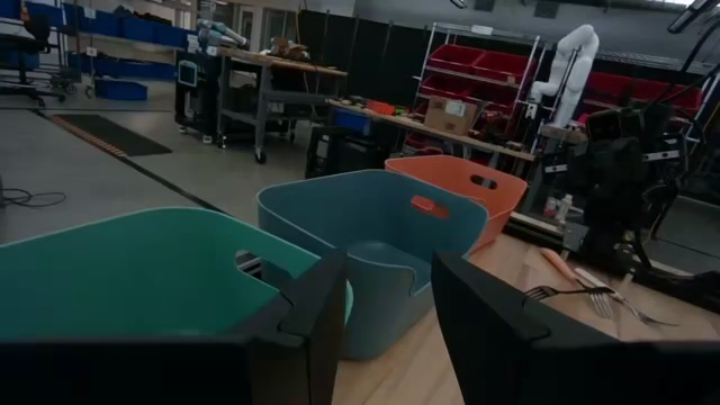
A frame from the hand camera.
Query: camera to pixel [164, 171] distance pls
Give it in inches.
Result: Approx. 115.9 in.
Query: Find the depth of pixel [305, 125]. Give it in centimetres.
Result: Approx. 499.5 cm.
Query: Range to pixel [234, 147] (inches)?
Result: Approx. 155.6 in.
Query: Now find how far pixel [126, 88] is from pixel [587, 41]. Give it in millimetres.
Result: Approx. 5265 mm.
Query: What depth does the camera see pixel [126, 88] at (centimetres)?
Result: Approx. 482.4 cm.
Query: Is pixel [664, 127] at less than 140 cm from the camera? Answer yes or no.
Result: Yes.
